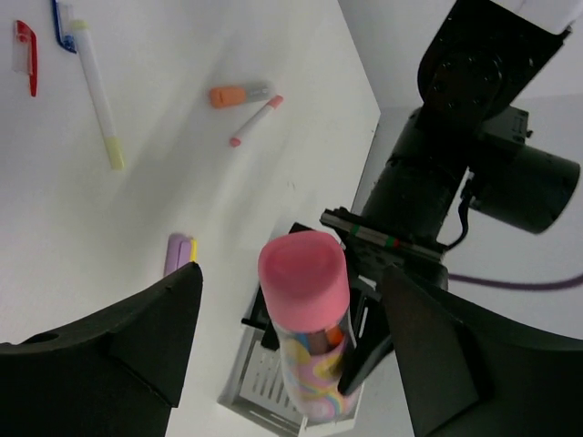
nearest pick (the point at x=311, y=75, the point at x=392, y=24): the point at x=311, y=75
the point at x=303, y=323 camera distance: 16.5 cm
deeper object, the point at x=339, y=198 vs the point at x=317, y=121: the point at x=339, y=198
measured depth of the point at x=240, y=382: 48.7 cm
